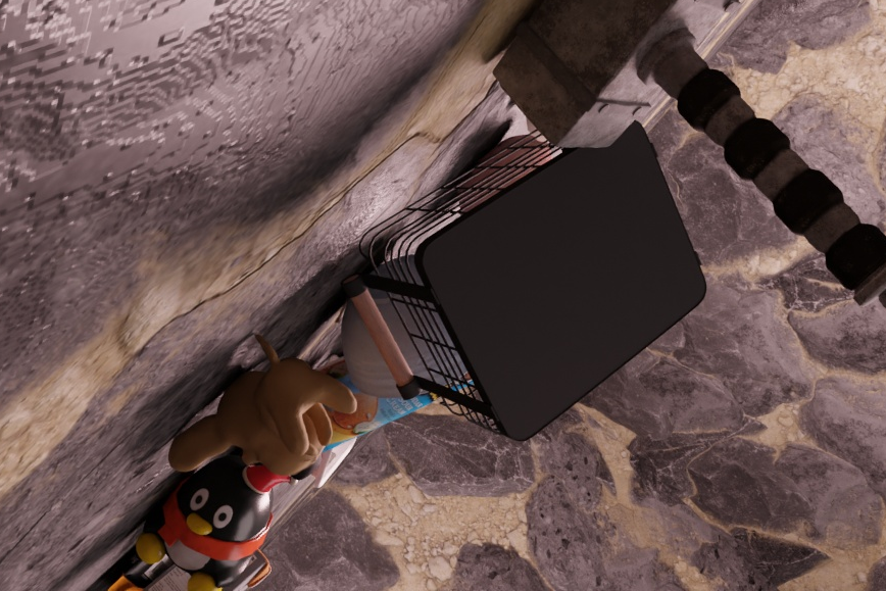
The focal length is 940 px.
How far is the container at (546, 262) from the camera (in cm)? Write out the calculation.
Endpoints: (355, 388), (671, 192)
True span ≈ 28.6 cm
Span in pixels = √((671 − 355)² + (388 − 192)²) = 372 px
Distance = focal length × true span / span in pixels = 940 × 28.6 / 372 = 72.3 cm
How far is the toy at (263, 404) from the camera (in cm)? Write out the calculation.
Endpoints: (272, 346), (174, 470)
True span ≈ 11.6 cm
Span in pixels = √((272 − 174)² + (470 − 346)²) = 158 px
Distance = focal length × true span / span in pixels = 940 × 11.6 / 158 = 69.0 cm
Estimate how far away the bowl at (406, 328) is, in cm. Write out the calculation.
Endpoints: (388, 253), (459, 403)
True span ≈ 14.6 cm
Span in pixels = √((459 − 388)² + (403 − 253)²) = 166 px
Distance = focal length × true span / span in pixels = 940 × 14.6 / 166 = 82.7 cm
